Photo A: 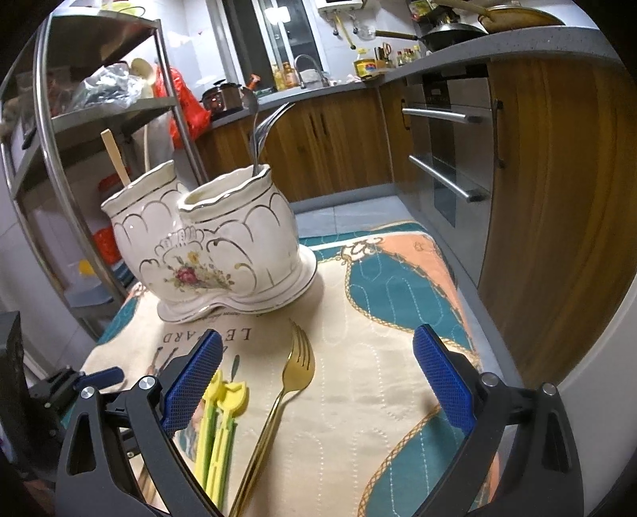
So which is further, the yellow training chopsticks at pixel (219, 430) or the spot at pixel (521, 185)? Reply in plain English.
The spot at pixel (521, 185) is farther.

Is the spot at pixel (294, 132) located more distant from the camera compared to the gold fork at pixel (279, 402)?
Yep.

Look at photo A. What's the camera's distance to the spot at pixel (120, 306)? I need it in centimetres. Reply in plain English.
Its depth is about 39.2 cm.

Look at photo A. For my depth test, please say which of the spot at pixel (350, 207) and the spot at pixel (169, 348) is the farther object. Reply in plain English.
My answer is the spot at pixel (350, 207).

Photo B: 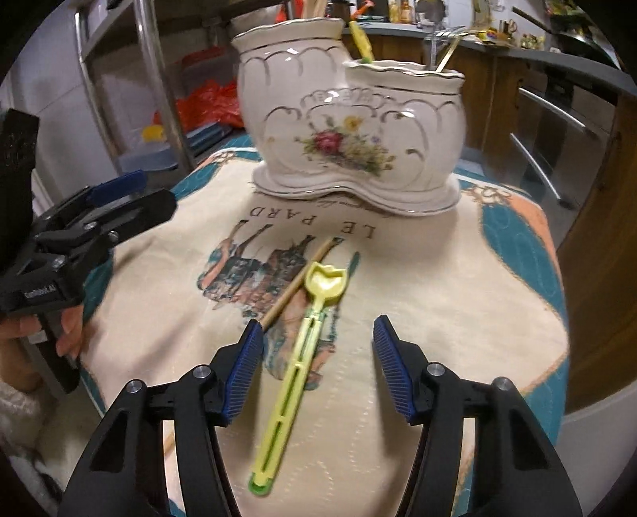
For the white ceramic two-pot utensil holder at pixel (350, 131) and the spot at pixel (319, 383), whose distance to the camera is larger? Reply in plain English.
It would be the white ceramic two-pot utensil holder at pixel (350, 131).

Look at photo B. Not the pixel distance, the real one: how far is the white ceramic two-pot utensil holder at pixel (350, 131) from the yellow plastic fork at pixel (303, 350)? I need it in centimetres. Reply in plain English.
The distance is about 13.3 cm.

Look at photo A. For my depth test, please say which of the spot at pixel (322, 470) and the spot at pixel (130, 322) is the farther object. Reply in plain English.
The spot at pixel (130, 322) is the more distant one.

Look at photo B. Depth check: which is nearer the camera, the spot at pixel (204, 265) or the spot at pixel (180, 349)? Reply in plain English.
Going with the spot at pixel (180, 349).

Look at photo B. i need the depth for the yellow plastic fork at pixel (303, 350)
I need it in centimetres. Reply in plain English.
Approximately 12.2 cm.

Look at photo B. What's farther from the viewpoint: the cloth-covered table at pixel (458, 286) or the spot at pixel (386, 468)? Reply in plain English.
The cloth-covered table at pixel (458, 286), it's more distant.

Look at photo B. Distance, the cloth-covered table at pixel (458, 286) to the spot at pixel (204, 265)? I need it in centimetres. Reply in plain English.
It's about 18.1 cm.

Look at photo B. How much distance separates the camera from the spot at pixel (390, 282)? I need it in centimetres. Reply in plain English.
It's 15.0 cm away.

